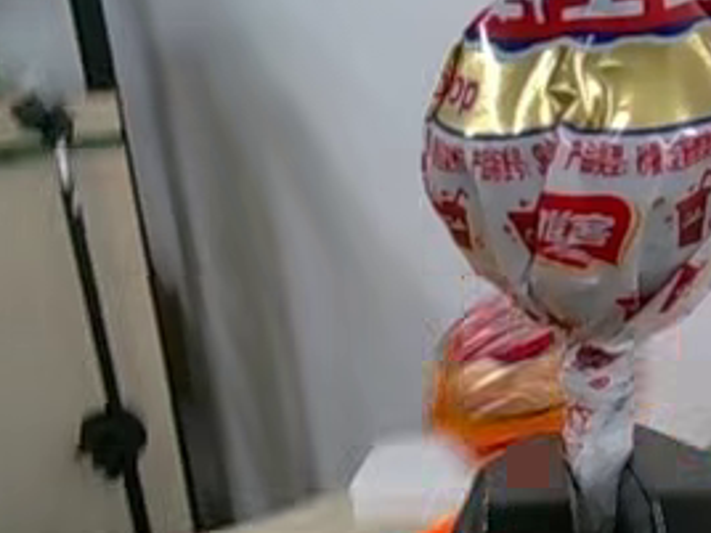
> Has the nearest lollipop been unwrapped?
No, it's still in its wrapper.
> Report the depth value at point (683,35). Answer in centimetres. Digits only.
8.2
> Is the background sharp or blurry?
Blurry
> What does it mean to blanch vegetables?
Boil briefly, then chill in ice water
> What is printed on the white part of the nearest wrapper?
Red writing and logos
